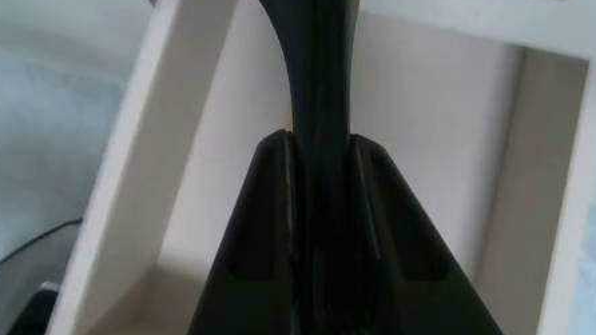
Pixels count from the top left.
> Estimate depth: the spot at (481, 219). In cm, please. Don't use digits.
Forty-six centimetres
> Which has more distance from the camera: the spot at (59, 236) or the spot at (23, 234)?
The spot at (23, 234)
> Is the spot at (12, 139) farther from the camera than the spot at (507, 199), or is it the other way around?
The spot at (12, 139)
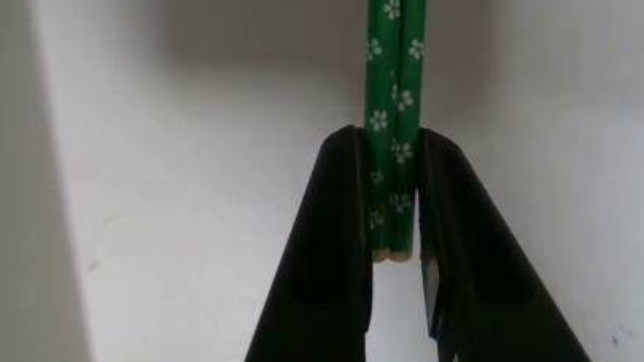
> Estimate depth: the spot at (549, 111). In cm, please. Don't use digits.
Fifteen centimetres
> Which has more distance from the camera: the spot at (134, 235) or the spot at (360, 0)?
The spot at (134, 235)
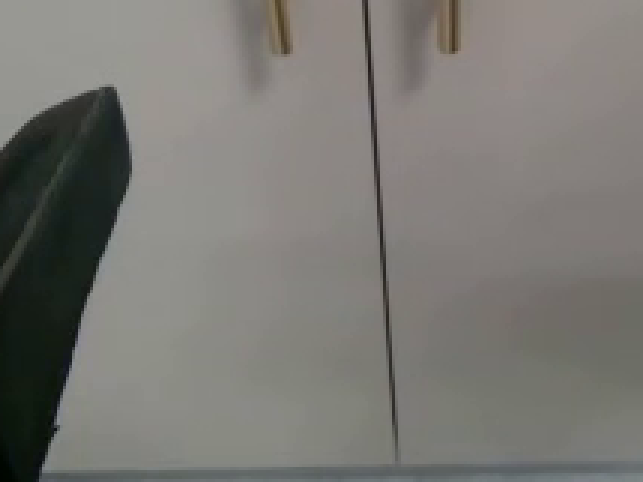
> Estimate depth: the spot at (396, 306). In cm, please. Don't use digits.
Sixty-six centimetres
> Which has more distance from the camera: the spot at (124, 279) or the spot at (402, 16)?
The spot at (124, 279)
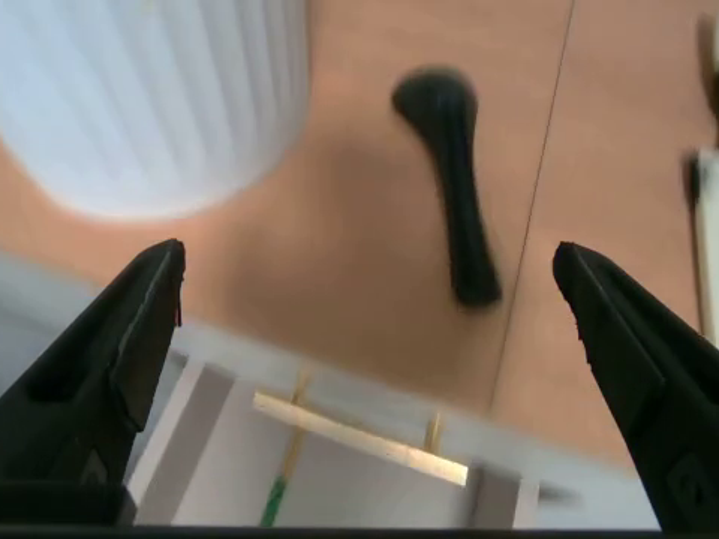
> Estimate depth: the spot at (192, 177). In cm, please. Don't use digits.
Twenty-two centimetres
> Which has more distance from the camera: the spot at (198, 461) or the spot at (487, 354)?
The spot at (198, 461)
